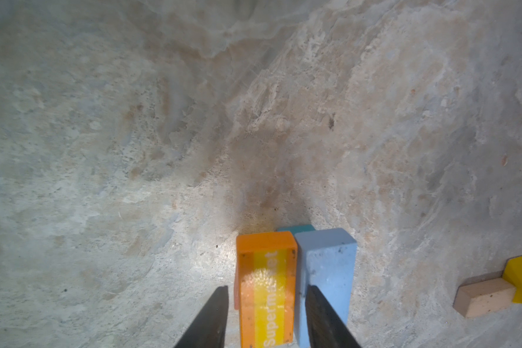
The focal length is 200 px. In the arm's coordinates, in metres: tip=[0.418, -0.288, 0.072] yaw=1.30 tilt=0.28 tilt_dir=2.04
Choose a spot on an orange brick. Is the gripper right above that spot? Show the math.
Orange brick: pixel (265, 285)
Where the gripper would land: (265, 295)
Gap right in the image ≈ 0.001 m
Gap up in the image ≈ 0.005 m
Image right, in the arm's axes = (cos(yaw), sin(yaw)) = (cos(1.30), sin(1.30)) = (0.267, 0.964)
Image up, in the arm's axes = (-sin(yaw), cos(yaw)) = (-0.964, 0.267)
Move = gap right * image right + gap up * image up = 0.001 * (0.267, 0.964) + 0.005 * (-0.964, 0.267) = (-0.005, 0.002) m
Target = tip + move = (0.418, -0.288) + (-0.005, 0.002) = (0.413, -0.286) m
Distance to move = sqrt((-0.005)^2 + 0.002^2) = 0.005 m
Lined up (within 0.02 m)? 0.005 < 0.02, so yes
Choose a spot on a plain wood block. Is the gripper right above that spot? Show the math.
Plain wood block: pixel (483, 296)
Where the gripper would land: (265, 295)
Gap right in the image ≈ 0.248 m
Gap up in the image ≈ -0.091 m
Image right, in the arm's axes = (cos(yaw), sin(yaw)) = (cos(1.30), sin(1.30)) = (0.267, 0.964)
Image up, in the arm's axes = (-sin(yaw), cos(yaw)) = (-0.964, 0.267)
Move = gap right * image right + gap up * image up = 0.248 * (0.267, 0.964) + (-0.091) * (-0.964, 0.267) = (0.154, 0.215) m
Target = tip + move = (0.418, -0.288) + (0.154, 0.215) = (0.572, -0.073) m
Distance to move = sqrt(0.154^2 + 0.215^2) = 0.264 m
Lined up (within 0.02 m)? 0.264 >= 0.02, so no
